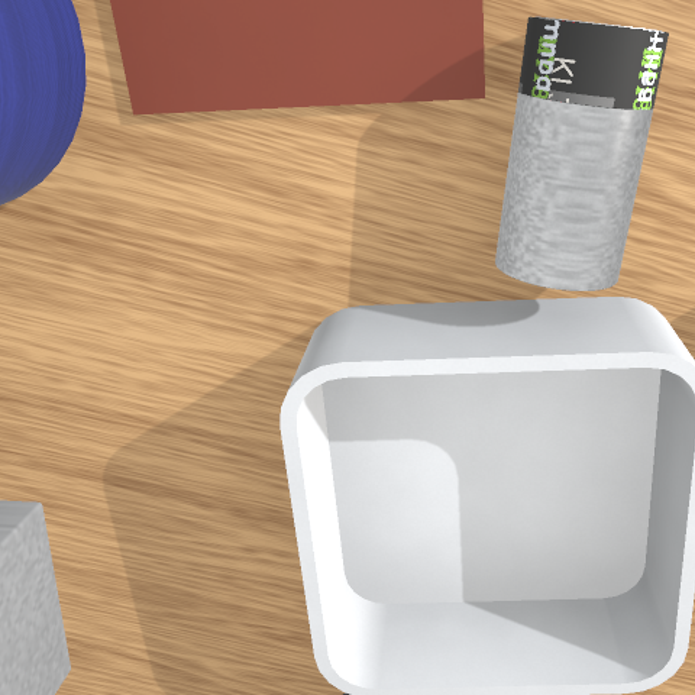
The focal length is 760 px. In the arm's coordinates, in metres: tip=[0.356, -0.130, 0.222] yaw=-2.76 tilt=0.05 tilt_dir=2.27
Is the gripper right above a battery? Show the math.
Battery: pixel (576, 151)
Where the gripper would land: (448, 240)
Error right in the image ≈ 0.029 m
Error up in the image ≈ 0.032 m
Image right, in the arm's axes = (cos(yaw), sin(yaw)) = (cos(-2.76), sin(-2.76)) = (-0.928, -0.372)
Image up, in the arm's axes = (-sin(yaw), cos(yaw)) = (0.372, -0.928)
Move = error right × image right + error up × image up = 0.029 × (-0.928, -0.372) + 0.032 × (0.372, -0.928) = (-0.015, -0.040) m
Goal = tip + move = (0.356, -0.130) + (-0.015, -0.040) = (0.341, -0.170) m
Length of the move = √((-0.015)² + (-0.040)²) = 0.043 m
Lined up (within 0.02 m)? 0.043 ≥ 0.02, so no
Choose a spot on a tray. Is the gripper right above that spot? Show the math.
Tray: pixel (498, 495)
Where the gripper would land: (448, 240)
Error right in the image ≈ 0.020 m
Error up in the image ≈ -0.085 m
Image right, in the arm's axes = (cos(yaw), sin(yaw)) = (cos(-2.76), sin(-2.76)) = (-0.928, -0.372)
Image up, in the arm's axes = (-sin(yaw), cos(yaw)) = (0.372, -0.928)
Move = error right × image right + error up × image up = 0.020 × (-0.928, -0.372) + (-0.085) × (0.372, -0.928) = (-0.050, 0.071) m
Goal = tip + move = (0.356, -0.130) + (-0.050, 0.071) = (0.306, -0.059) m
Length of the move = √((-0.050)² + 0.071²) = 0.087 m
Lined up (within 0.02 m)? 0.087 ≥ 0.02, so no
